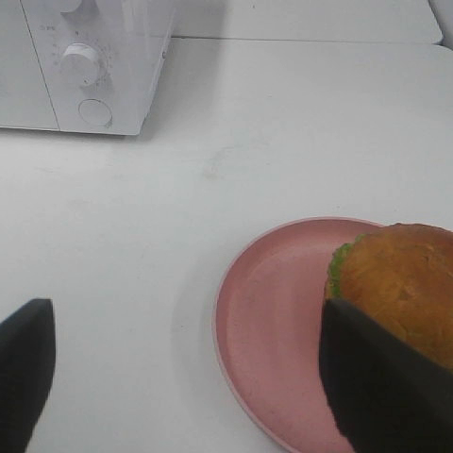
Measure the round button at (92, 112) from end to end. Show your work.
Real size ≈ 3.5 cm
Edge pixels: (79, 112), (110, 112)
Apparent size = 110 - 79 = 31 px
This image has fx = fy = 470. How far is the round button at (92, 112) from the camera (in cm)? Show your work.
Distance = focal length · real size / apparent size = 470 · 3.5 / 31 = 53.1 cm
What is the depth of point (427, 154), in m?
0.517
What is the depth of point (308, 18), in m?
0.727
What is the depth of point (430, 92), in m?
0.593
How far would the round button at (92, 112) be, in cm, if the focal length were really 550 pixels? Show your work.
Distance = focal length · real size / apparent size = 550 · 3.5 / 31 = 62.1 cm
